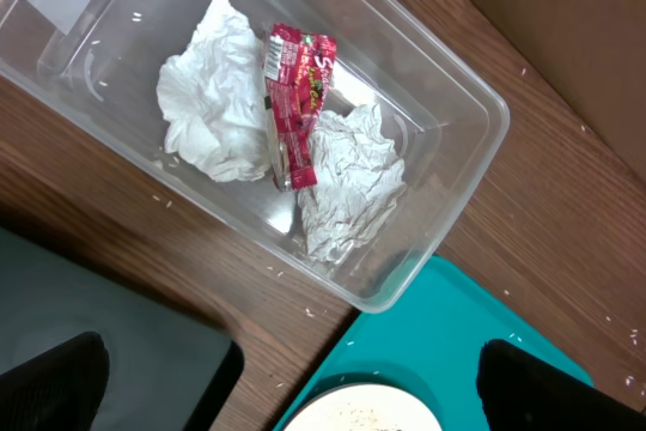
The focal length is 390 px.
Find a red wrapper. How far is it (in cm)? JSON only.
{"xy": [299, 61], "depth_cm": 32.4}
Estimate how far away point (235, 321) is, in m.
0.366
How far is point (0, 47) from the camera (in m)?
0.230
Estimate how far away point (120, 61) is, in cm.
32.3
